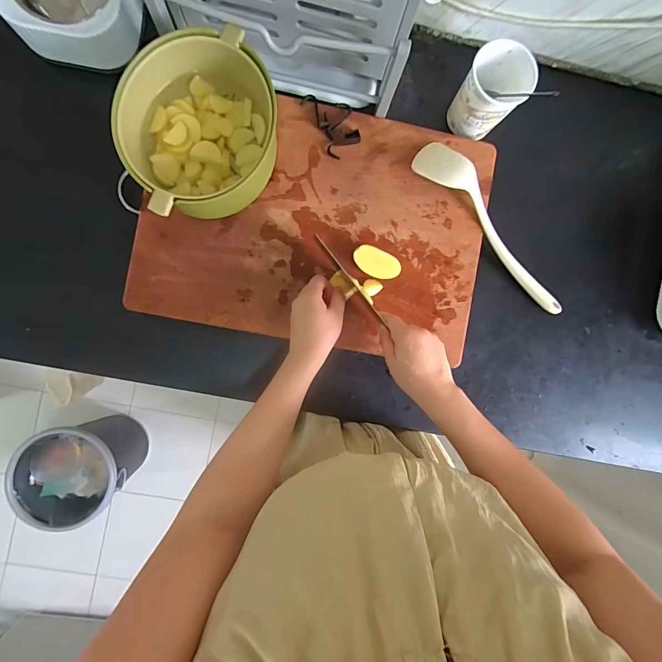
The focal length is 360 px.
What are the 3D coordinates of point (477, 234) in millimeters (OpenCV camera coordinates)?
(219, -144, 536)

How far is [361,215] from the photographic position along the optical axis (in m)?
0.527

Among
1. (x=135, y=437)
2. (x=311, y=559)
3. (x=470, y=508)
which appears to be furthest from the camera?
(x=135, y=437)

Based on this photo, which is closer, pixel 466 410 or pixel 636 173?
pixel 466 410

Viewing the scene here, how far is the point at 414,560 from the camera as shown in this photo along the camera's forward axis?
223mm

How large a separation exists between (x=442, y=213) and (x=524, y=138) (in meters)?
0.222

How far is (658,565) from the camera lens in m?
0.845

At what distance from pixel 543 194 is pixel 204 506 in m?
0.657

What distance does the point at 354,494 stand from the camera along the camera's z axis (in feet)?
0.875

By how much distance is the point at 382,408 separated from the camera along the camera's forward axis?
55.1 centimetres

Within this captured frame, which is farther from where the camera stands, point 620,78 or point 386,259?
point 620,78

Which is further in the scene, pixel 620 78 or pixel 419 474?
pixel 620 78

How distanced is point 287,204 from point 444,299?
10.57 inches

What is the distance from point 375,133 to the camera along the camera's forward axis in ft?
1.718

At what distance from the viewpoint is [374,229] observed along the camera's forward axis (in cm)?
52.8

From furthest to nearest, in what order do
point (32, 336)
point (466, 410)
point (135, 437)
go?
point (135, 437)
point (32, 336)
point (466, 410)

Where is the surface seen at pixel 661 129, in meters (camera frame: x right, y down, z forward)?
(0.528, -0.321, 0.573)

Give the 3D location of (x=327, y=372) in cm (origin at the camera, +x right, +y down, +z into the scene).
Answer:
(-0.6, 6.5, 55.8)

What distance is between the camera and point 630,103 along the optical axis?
584 mm

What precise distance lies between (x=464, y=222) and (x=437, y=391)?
10.87 inches

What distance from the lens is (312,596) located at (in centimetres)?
20.1

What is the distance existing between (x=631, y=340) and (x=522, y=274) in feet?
0.727

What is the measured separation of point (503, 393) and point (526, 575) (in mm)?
378
